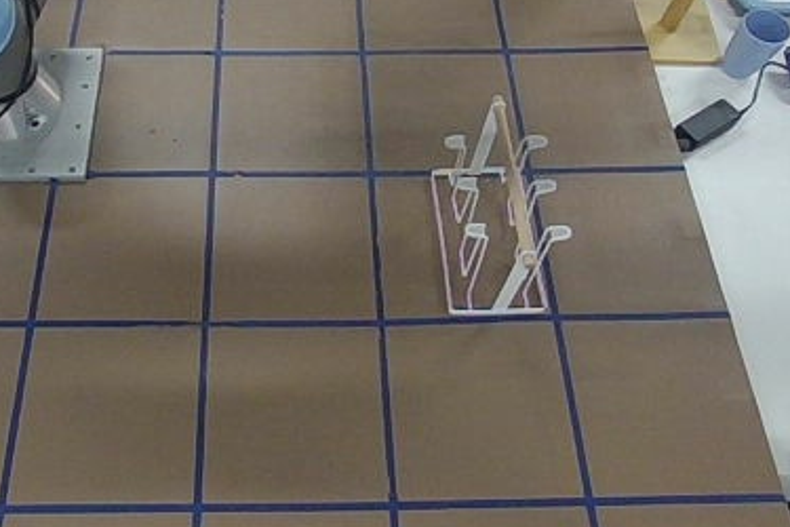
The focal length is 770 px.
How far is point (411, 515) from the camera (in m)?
0.938
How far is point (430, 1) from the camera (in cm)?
135.1
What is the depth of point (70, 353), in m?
1.040
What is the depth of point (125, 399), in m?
1.010
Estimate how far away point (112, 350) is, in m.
1.044
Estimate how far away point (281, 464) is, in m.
0.968
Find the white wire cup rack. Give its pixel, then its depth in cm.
(487, 209), 114.7 cm
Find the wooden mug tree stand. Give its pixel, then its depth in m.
(683, 28), 1.400 m
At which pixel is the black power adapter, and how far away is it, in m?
(698, 129), 1.283 m
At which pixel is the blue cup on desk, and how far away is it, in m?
(761, 32), 1.308 m
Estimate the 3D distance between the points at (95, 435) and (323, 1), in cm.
81.1
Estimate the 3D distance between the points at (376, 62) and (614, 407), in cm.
64.0
